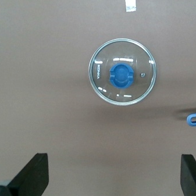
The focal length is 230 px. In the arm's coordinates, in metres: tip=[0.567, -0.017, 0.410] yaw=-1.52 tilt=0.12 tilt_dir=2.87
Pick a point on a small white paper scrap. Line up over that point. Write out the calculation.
Small white paper scrap: at (130, 4)
Where the gripper would land: (131, 68)
Error right in the image ≈ -0.002 m
Error up in the image ≈ 0.146 m
Image right, in the arm's axes = (cos(yaw), sin(yaw)) = (cos(-1.52), sin(-1.52)) = (0.051, -0.999)
Image up, in the arm's axes = (-sin(yaw), cos(yaw)) = (0.999, 0.051)
Move = error right · image right + error up · image up = -0.002 · (0.051, -0.999) + 0.146 · (0.999, 0.051) = (0.146, 0.009) m
Target = tip + move = (0.567, -0.017) + (0.146, 0.009) = (0.713, -0.008) m
Length of the move = √(0.146² + 0.009²) = 0.146 m
Already lined up (within 0.02 m)? 0.146 ≥ 0.02, so no
